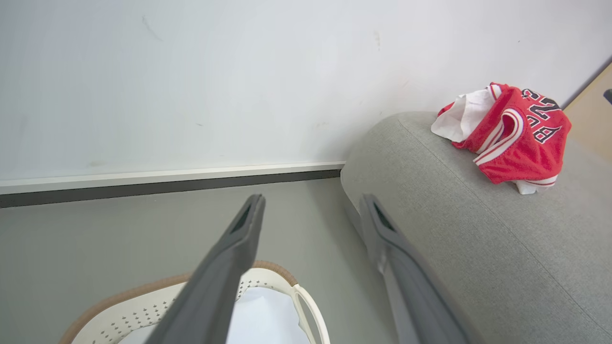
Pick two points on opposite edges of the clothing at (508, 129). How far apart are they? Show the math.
Real size ~ 19.5 cm
Opposite edges: (466, 94), (560, 172)
Size in pixels = sqrt((560 - 466)**2 + (172 - 94)**2) = 122 px
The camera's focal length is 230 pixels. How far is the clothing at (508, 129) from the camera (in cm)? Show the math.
Depth = focal length * real size / size in pixels = 230 * 19.5 / 122 = 36.8 cm
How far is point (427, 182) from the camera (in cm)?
42.9
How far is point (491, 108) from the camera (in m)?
0.396
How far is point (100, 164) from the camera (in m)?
0.465
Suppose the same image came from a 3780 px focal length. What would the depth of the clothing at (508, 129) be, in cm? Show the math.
Depth = focal length * real size / size in pixels = 3780 * 19.5 / 122 = 604.2 cm
